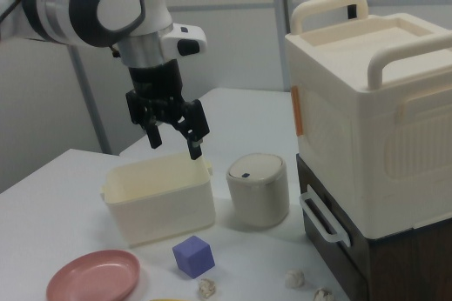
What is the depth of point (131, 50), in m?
0.760
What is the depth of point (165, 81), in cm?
80.1
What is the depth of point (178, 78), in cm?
82.2
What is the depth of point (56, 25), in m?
0.668
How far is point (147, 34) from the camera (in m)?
0.747
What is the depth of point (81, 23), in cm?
65.1
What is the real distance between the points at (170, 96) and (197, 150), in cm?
9.9
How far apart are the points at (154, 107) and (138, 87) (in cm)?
5.1
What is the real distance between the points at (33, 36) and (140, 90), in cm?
16.0
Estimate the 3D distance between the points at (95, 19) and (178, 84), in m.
0.190
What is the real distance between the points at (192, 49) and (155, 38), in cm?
5.7
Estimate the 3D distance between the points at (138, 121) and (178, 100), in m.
0.112
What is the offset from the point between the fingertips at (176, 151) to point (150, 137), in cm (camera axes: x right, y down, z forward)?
-4.5, -2.4, 0.0
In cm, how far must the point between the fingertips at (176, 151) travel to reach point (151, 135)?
5.2
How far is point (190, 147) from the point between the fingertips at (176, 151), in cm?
5.5
